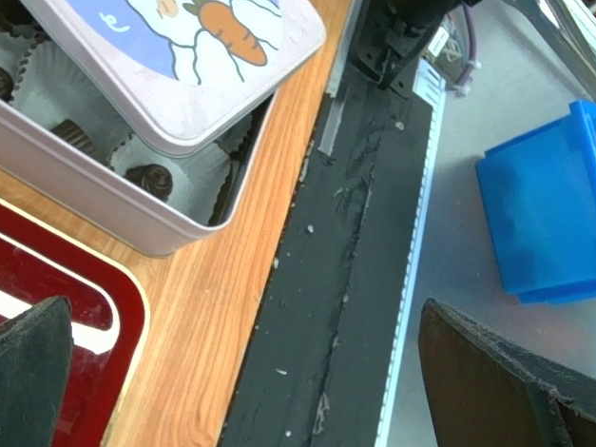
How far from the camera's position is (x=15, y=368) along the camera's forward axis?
0.108m

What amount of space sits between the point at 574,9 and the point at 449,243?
55.4 cm

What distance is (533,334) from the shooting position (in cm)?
58.9

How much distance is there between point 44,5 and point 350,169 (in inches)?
10.63

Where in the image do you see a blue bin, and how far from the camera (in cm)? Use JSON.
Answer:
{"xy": [567, 200], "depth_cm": 52.8}

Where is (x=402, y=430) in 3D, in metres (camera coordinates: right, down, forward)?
(0.074, 0.148, 0.444)

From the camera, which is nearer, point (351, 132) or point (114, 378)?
point (114, 378)

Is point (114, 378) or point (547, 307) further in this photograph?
point (547, 307)

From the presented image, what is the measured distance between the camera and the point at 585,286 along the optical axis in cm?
52.1

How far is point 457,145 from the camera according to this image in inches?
23.51

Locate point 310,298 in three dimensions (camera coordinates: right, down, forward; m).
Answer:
(0.008, 0.051, 0.424)

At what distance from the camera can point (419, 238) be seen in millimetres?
520

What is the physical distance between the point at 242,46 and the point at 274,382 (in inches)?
8.06

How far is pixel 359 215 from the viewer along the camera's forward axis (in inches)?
18.91

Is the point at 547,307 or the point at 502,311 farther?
the point at 547,307

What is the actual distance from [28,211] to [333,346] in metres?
0.218

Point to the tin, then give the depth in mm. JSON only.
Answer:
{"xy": [5, 128], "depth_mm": 278}

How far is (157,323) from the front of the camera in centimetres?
34.7

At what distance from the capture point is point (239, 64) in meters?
0.349
